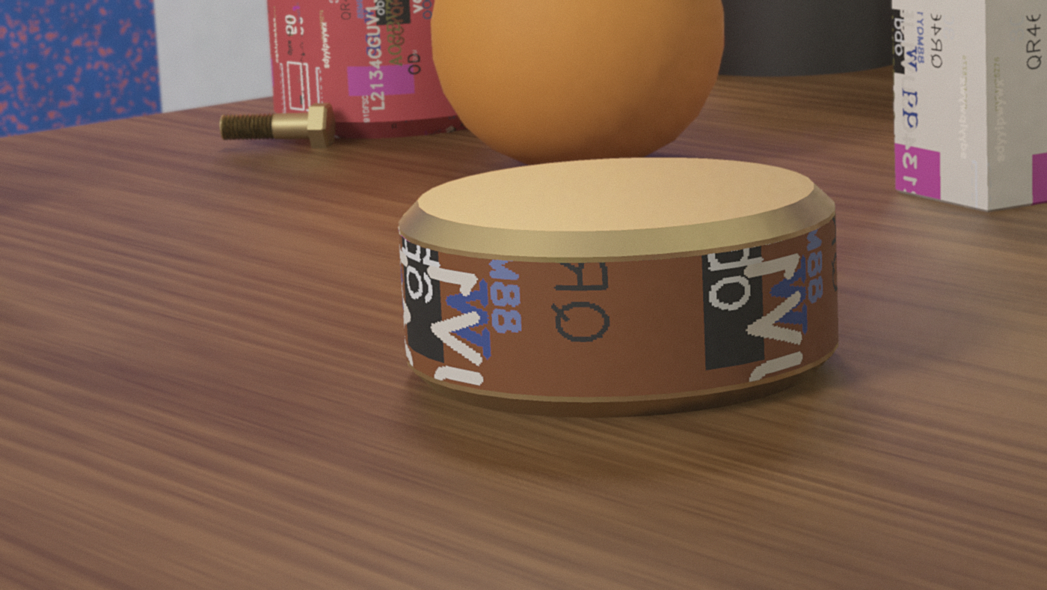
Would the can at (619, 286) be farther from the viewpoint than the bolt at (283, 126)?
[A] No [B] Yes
[A] No
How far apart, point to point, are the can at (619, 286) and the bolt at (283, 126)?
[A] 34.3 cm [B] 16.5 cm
[A] 34.3 cm
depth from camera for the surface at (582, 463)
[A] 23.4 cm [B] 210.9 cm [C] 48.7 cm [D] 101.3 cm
[C] 48.7 cm
